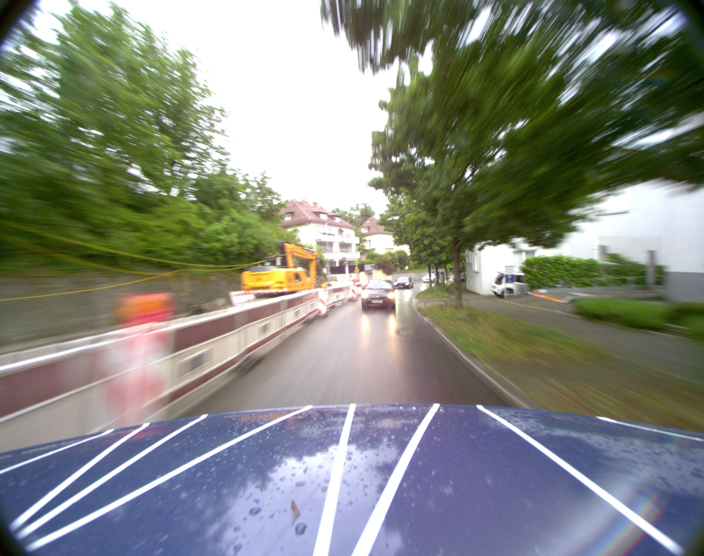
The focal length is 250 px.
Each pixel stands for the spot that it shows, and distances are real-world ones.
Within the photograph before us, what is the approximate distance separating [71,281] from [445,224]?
1288 centimetres

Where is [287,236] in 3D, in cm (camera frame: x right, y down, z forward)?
(-696, -473, 2624)

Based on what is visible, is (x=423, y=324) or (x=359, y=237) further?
(x=359, y=237)

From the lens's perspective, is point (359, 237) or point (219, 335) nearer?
point (219, 335)

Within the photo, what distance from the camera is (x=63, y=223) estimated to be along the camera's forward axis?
8594 millimetres

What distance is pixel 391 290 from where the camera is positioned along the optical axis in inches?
526

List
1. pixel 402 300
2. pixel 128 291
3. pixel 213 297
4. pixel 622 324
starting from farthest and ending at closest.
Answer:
pixel 402 300 → pixel 213 297 → pixel 128 291 → pixel 622 324

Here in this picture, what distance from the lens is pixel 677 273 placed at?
7864 mm

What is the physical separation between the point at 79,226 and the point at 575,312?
16700 millimetres

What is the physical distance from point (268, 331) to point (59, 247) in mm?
8858

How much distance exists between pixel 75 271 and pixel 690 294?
20373mm

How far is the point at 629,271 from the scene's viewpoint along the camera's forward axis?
36.6 ft

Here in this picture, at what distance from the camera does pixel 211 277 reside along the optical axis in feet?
49.8

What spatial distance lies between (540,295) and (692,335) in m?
7.42

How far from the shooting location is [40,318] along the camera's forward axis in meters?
7.63

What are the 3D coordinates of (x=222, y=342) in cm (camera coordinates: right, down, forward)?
(-190, 89, 359)

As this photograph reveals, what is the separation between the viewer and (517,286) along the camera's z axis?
12.8m

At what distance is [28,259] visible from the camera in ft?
25.8

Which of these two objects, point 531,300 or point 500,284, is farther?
point 500,284

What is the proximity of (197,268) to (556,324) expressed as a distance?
55.6 feet

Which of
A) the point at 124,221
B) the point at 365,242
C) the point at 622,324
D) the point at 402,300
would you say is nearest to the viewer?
the point at 622,324

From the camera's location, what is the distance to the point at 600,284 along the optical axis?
37.6ft

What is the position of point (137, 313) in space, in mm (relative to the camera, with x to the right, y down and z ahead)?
(-9179, 1372, 10485)
